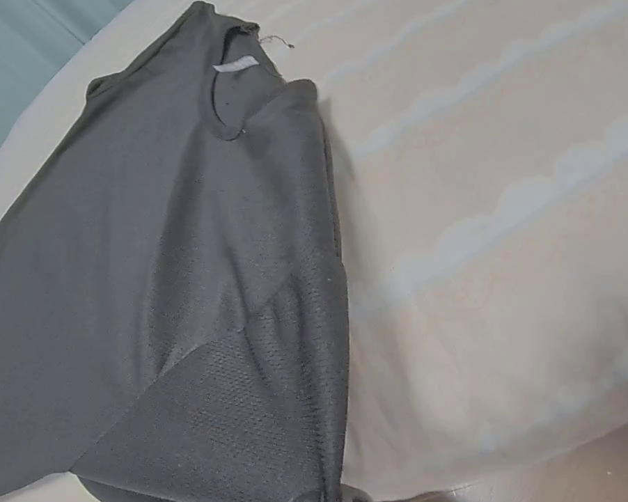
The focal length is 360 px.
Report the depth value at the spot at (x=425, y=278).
14 cm

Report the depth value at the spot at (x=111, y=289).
22 cm

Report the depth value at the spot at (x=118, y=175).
29 cm

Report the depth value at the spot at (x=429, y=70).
19 cm

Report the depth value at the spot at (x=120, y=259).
23 cm

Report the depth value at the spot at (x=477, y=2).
20 cm

